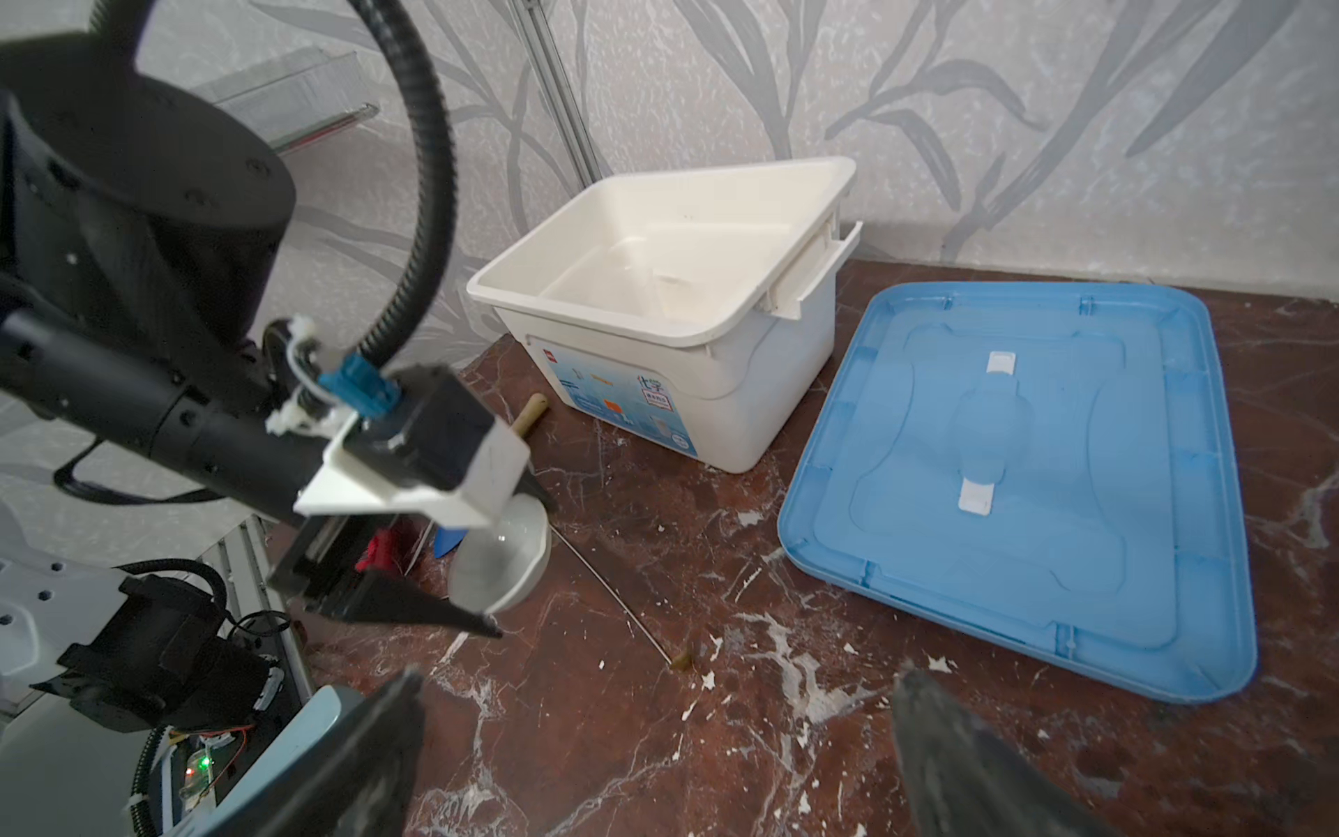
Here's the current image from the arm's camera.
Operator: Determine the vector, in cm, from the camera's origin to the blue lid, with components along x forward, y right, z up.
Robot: [33.1, 25.6, -4.7]
